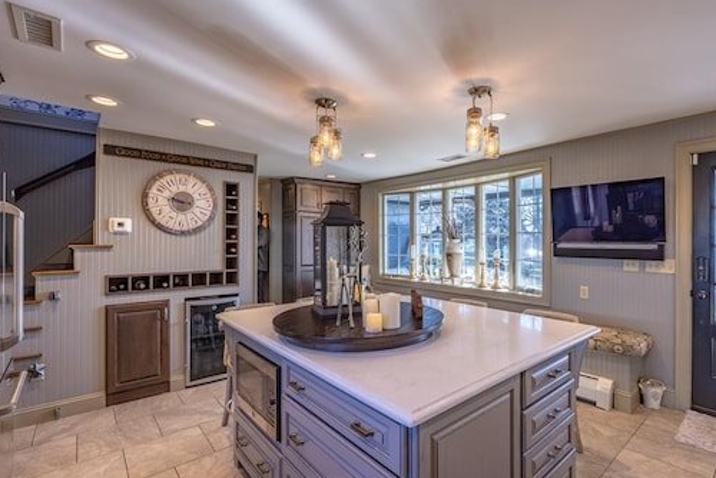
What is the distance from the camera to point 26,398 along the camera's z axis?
309 cm

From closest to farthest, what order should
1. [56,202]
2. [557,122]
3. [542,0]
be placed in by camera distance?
[542,0]
[557,122]
[56,202]

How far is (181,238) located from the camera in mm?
3765

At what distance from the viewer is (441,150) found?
3758 millimetres

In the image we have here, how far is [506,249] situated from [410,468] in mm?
3438

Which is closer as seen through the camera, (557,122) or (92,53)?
(92,53)

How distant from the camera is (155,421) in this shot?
9.97 feet

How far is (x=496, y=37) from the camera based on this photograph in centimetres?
165

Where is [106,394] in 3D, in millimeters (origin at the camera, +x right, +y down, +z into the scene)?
(-2136, 1354, 3352)

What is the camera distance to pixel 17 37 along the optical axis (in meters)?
1.89

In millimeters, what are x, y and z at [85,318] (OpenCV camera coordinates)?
(-2270, 685, 3324)

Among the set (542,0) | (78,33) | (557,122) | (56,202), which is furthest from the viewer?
(56,202)

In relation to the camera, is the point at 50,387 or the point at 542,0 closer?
the point at 542,0

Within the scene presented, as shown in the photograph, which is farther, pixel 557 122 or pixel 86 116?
pixel 86 116

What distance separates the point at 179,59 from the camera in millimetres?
2030

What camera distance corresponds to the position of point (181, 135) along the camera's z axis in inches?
138

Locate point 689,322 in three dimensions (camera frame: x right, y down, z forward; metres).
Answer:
(2.66, 0.67, 2.62)

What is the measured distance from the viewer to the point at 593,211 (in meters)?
3.12

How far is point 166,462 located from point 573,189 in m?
3.88

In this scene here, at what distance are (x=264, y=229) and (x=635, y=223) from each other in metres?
4.74

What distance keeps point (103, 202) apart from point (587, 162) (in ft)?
14.2

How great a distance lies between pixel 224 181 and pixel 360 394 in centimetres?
329

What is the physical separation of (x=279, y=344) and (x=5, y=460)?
1605 mm
